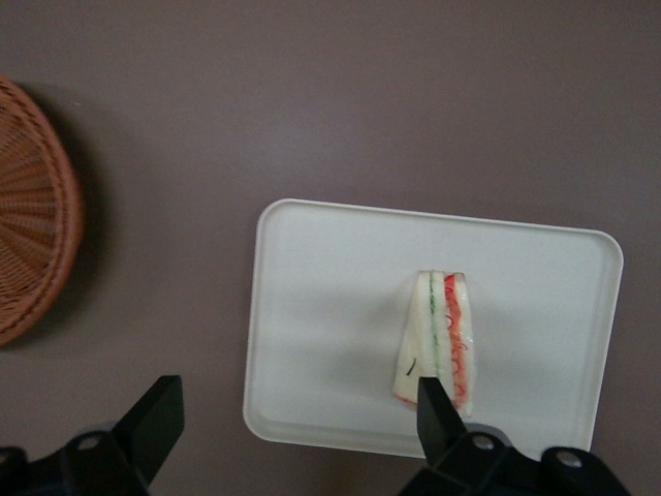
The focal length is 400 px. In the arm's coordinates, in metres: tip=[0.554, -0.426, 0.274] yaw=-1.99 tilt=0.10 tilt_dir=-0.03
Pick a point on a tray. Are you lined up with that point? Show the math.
Tray: pixel (332, 310)
Going straight down, the gripper lands at: (330, 284)
Gap right in the image ≈ 0.001 m
Gap up in the image ≈ -0.028 m
Image right, in the arm's axes = (cos(yaw), sin(yaw)) = (cos(-1.99), sin(-1.99)) = (-0.407, -0.913)
Image up, in the arm's axes = (-sin(yaw), cos(yaw)) = (0.913, -0.407)
Move = gap right × image right + gap up × image up = 0.001 × (-0.407, -0.913) + (-0.028) × (0.913, -0.407) = (-0.026, 0.010) m
Goal = tip + move = (0.554, -0.426) + (-0.026, 0.010) = (0.528, -0.416) m
Distance to move = √((-0.026)² + 0.010²) = 0.028 m
Lined up (within 0.02 m)? 0.028 ≥ 0.02, so no
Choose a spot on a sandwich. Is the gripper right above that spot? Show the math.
Sandwich: pixel (439, 336)
Going straight down, the gripper lands at: (330, 284)
Gap right in the image ≈ 0.105 m
Gap up in the image ≈ -0.043 m
Image right, in the arm's axes = (cos(yaw), sin(yaw)) = (cos(-1.99), sin(-1.99)) = (-0.407, -0.913)
Image up, in the arm's axes = (-sin(yaw), cos(yaw)) = (0.913, -0.407)
Move = gap right × image right + gap up × image up = 0.105 × (-0.407, -0.913) + (-0.043) × (0.913, -0.407) = (-0.082, -0.078) m
Goal = tip + move = (0.554, -0.426) + (-0.082, -0.078) = (0.472, -0.504) m
Distance to move = √((-0.082)² + (-0.078)²) = 0.113 m
Lined up (within 0.02 m)? 0.113 ≥ 0.02, so no
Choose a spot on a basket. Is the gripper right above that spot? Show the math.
Basket: pixel (30, 259)
Going straight down, the gripper lands at: (330, 284)
Gap right in the image ≈ -0.317 m
Gap up in the image ≈ 0.030 m
Image right, in the arm's axes = (cos(yaw), sin(yaw)) = (cos(-1.99), sin(-1.99)) = (-0.407, -0.913)
Image up, in the arm's axes = (-sin(yaw), cos(yaw)) = (0.913, -0.407)
Move = gap right × image right + gap up × image up = -0.317 × (-0.407, -0.913) + 0.030 × (0.913, -0.407) = (0.156, 0.277) m
Goal = tip + move = (0.554, -0.426) + (0.156, 0.277) = (0.710, -0.149) m
Distance to move = √(0.156² + 0.277²) = 0.318 m
Lined up (within 0.02 m)? 0.318 ≥ 0.02, so no
